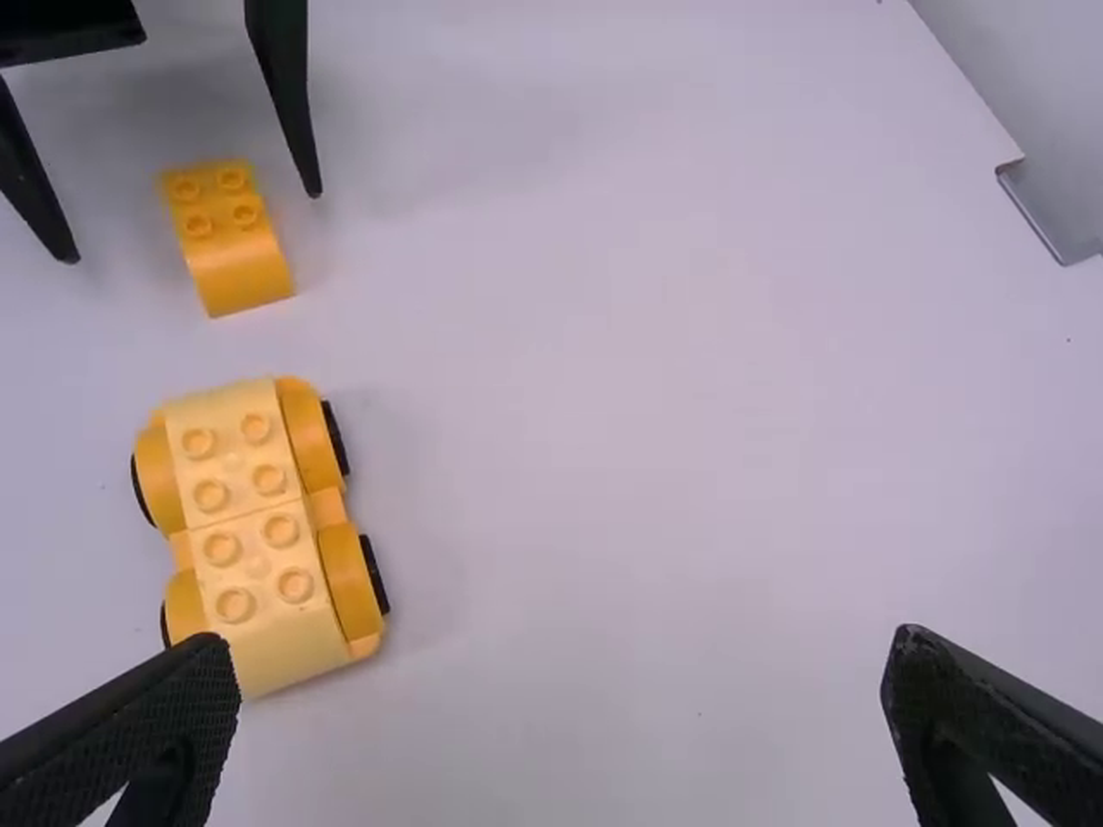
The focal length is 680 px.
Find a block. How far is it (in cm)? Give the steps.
Position in the image: (235, 259)
Endpoints: (200, 166), (253, 306)
Size in the image = √((253 - 200)² + (306 - 166)²) = 150 px
Real size ≈ 5.3 cm
Distance from the camera = focal length · real size / size in the image = 680 · 5.3 / 150 = 24.0 cm
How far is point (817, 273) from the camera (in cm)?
31.1
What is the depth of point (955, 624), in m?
0.263
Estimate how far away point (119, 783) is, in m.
0.072
